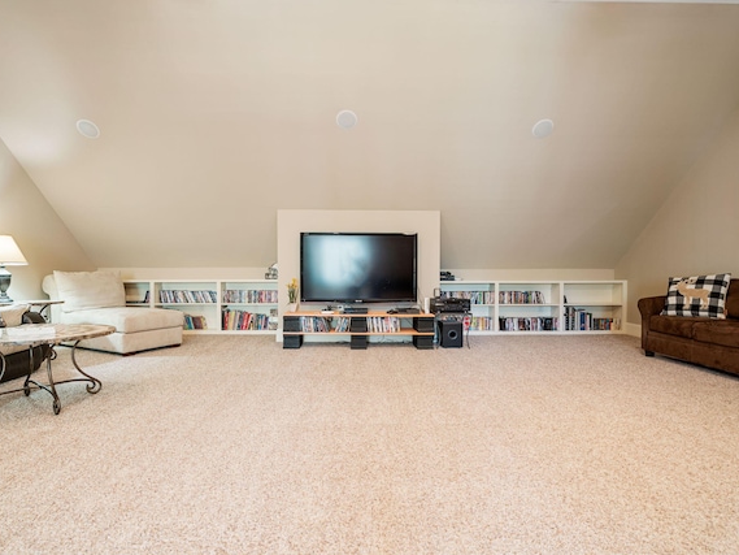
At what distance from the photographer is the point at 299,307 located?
15.9ft

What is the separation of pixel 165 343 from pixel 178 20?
331 cm

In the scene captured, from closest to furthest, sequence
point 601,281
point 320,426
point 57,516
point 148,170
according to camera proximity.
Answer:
point 57,516, point 320,426, point 148,170, point 601,281

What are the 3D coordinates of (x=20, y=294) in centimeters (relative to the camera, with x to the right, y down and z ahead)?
(-413, 20, 444)

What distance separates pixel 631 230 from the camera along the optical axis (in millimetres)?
5295

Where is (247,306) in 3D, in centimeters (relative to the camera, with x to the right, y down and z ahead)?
(-181, 42, 562)

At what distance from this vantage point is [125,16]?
3.14 m

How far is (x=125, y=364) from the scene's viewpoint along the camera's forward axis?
372 cm

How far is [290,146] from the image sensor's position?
13.9 feet

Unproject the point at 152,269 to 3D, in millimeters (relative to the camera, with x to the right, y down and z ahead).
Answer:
(-3264, -117, 5679)

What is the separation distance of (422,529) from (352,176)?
387 cm

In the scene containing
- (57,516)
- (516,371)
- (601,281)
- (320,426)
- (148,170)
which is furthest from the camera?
(601,281)

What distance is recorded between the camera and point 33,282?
4617mm

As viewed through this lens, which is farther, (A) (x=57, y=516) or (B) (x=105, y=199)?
(B) (x=105, y=199)

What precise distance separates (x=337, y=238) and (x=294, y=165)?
98 centimetres

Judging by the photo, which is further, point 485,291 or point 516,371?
point 485,291

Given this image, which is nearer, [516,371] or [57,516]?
[57,516]

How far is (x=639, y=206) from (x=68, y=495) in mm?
6155

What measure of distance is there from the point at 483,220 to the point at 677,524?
4.05m

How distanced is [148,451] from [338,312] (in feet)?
9.09

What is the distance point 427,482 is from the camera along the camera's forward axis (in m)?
1.65

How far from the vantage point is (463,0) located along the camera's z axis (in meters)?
3.05

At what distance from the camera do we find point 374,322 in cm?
467
